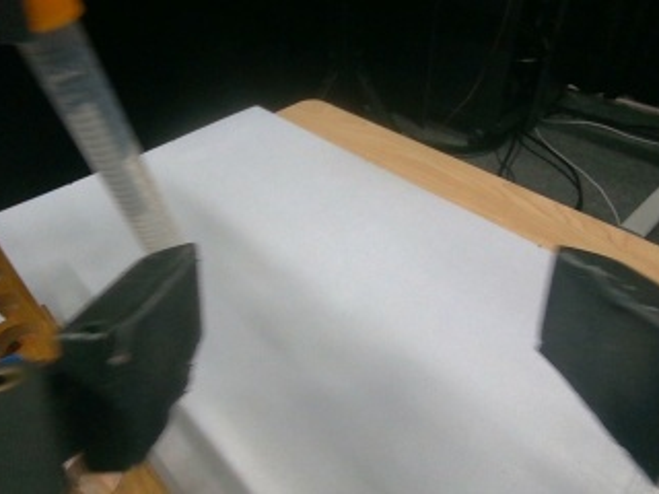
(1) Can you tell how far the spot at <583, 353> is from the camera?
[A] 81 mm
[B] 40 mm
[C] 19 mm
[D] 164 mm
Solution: [A] 81 mm
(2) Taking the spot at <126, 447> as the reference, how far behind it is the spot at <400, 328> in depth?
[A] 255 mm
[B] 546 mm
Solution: [A] 255 mm
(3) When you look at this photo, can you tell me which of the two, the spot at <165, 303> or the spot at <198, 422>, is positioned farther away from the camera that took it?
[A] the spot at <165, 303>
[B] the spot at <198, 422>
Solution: [B] the spot at <198, 422>
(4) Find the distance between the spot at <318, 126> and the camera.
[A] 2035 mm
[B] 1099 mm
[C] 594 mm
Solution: [C] 594 mm
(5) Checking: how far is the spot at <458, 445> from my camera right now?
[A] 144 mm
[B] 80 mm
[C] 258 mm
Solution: [C] 258 mm
